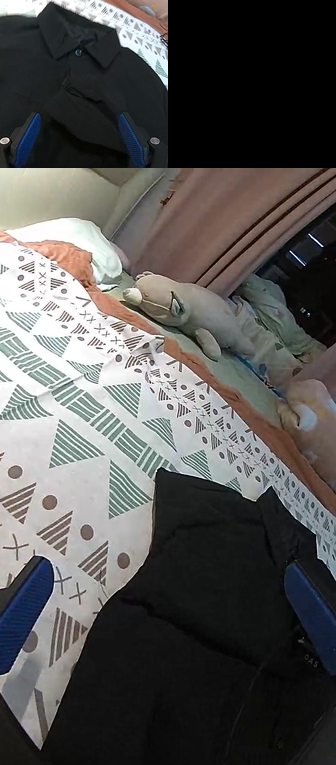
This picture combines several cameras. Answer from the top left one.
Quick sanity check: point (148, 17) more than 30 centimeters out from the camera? Yes
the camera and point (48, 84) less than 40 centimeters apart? Yes
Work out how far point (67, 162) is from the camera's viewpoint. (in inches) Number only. 6.0
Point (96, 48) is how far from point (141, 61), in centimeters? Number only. 15.6
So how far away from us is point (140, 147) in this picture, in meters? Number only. 0.070
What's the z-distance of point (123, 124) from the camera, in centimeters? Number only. 10.5
